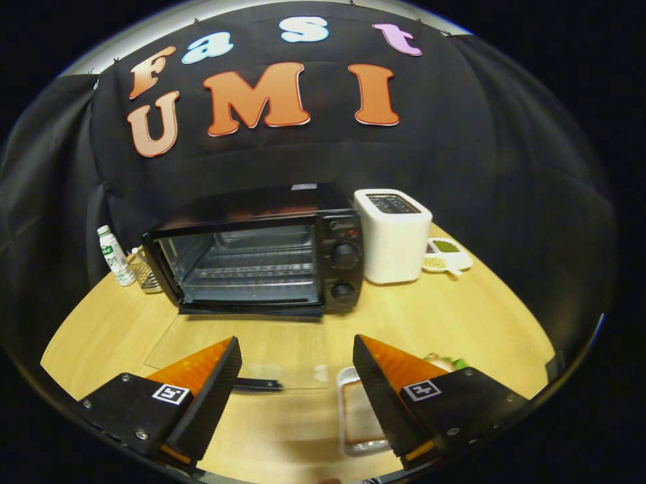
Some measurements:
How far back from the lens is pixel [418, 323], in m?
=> approximately 0.312 m
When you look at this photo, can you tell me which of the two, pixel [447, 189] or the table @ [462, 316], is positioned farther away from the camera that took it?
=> pixel [447, 189]
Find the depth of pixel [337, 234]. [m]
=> approximately 0.273 m
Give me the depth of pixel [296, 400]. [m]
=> approximately 0.204 m
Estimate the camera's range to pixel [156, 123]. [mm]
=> approximately 532 mm
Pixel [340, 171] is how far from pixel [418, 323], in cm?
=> approximately 57.1 cm
